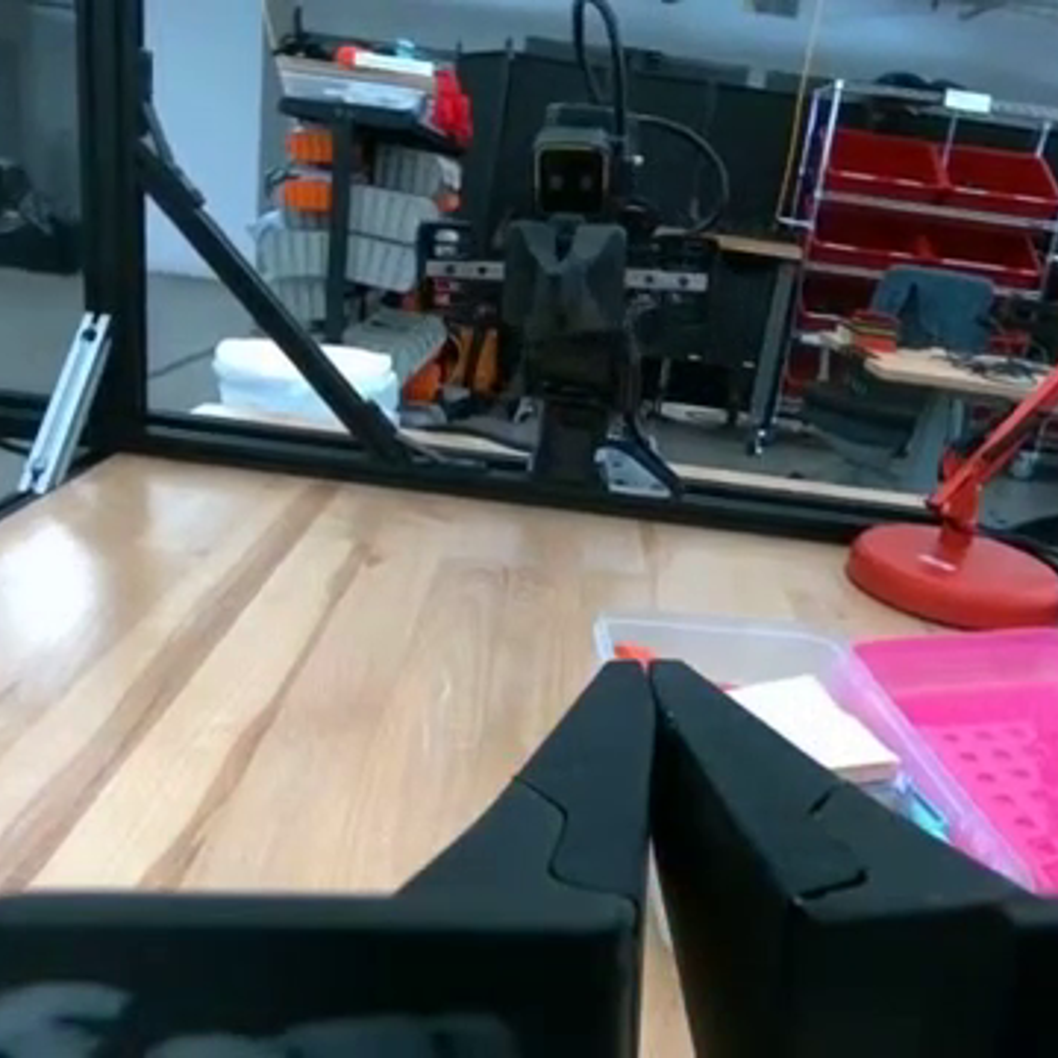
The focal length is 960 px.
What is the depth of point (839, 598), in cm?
65.2
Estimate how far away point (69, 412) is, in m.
0.673
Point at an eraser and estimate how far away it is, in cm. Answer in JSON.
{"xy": [794, 706], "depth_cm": 40.6}
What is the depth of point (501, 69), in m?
4.085
